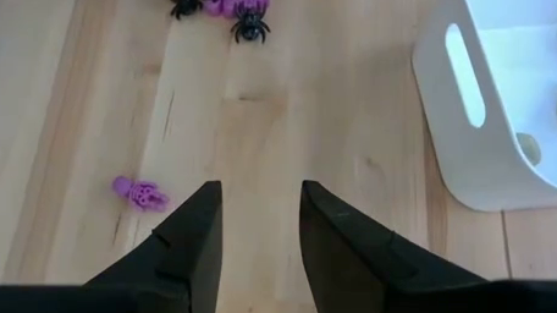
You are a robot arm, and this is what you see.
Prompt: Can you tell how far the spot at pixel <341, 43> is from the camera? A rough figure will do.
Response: Looks like 283 mm.

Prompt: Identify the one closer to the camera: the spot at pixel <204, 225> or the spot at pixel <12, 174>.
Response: The closer one is the spot at pixel <204, 225>.

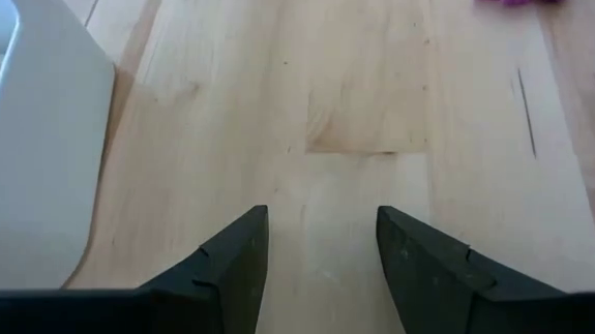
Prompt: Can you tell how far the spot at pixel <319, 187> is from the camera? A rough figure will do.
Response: Looks like 120 mm.

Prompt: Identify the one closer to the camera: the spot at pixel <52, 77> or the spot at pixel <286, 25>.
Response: The closer one is the spot at pixel <52, 77>.

